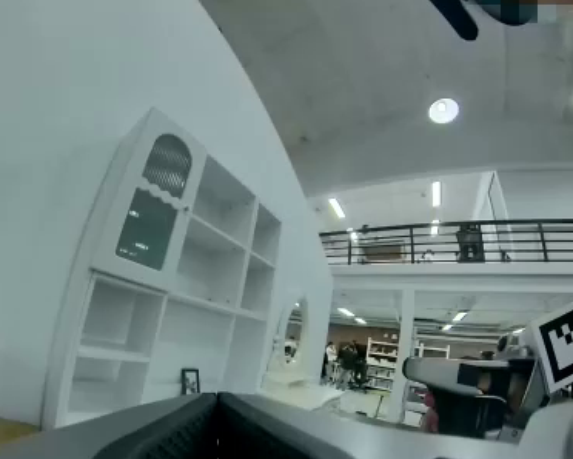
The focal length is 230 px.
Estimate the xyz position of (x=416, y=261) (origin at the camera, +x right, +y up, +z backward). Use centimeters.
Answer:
(276.3, -56.4, -490.8)

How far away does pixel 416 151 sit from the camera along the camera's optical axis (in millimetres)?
5186

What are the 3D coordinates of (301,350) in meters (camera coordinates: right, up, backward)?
(0.194, -1.181, -2.162)

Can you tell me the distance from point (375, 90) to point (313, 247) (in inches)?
134.17

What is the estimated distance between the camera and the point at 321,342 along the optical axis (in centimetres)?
271.8

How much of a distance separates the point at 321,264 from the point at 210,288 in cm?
195.8

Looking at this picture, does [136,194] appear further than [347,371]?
No

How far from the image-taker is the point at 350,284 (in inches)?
188.48

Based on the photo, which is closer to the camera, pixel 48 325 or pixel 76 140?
pixel 48 325

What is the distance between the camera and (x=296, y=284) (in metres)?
2.202

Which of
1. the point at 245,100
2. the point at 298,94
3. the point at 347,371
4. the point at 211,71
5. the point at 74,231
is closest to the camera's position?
the point at 74,231

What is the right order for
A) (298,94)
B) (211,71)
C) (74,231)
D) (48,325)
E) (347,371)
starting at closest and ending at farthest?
(48,325) < (74,231) < (211,71) < (298,94) < (347,371)

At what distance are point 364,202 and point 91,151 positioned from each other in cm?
645.3

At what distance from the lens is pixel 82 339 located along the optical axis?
1.908ft

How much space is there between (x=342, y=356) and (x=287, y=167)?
727.1 centimetres

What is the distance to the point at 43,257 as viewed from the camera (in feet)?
1.725

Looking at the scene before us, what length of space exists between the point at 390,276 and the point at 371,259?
780 millimetres

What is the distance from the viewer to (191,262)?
3.698 ft

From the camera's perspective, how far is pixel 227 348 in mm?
1287

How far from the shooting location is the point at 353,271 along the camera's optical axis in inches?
189.07

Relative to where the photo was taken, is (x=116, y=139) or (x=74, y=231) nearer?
(x=74, y=231)

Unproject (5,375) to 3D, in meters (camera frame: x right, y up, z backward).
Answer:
(-0.889, -0.438, -0.296)

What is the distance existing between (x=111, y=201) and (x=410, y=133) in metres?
5.574
